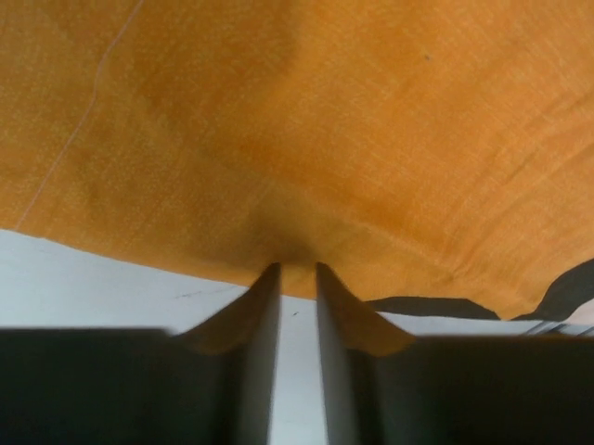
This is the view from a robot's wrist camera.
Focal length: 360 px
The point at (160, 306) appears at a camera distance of 9.1 inches.
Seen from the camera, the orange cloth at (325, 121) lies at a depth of 4.6 inches.
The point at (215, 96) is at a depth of 4.3 inches.
